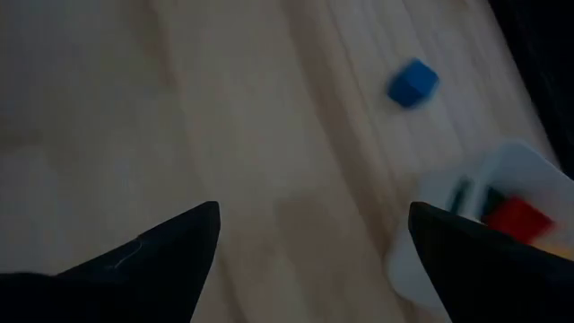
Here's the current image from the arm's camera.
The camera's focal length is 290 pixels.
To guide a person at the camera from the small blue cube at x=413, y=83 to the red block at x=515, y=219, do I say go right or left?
right
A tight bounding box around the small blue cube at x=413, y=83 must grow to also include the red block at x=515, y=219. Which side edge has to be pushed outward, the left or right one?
right
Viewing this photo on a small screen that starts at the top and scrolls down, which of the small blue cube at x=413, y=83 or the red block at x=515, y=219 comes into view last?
the red block
